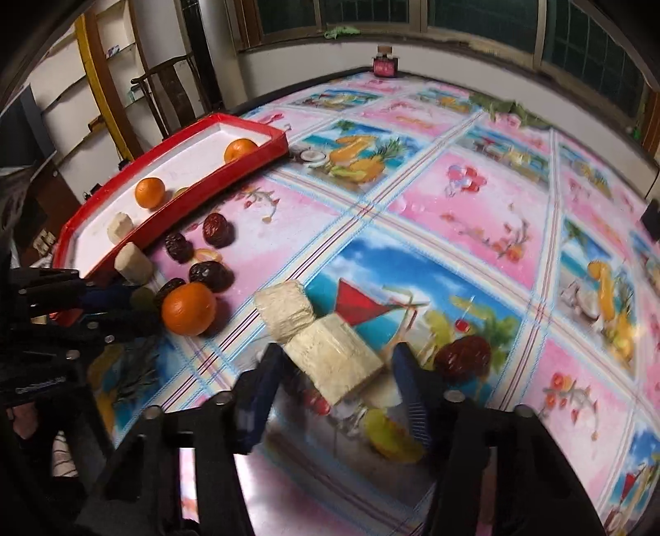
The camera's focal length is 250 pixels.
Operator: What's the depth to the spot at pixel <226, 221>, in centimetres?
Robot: 17.6 centimetres
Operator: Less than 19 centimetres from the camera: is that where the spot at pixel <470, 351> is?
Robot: yep
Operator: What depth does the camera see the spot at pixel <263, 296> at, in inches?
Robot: 4.6 inches
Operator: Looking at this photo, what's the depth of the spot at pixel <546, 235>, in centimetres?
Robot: 16.2 centimetres
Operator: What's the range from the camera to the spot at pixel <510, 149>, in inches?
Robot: 9.5 inches
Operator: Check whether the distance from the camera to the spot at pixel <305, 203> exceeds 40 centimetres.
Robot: nope
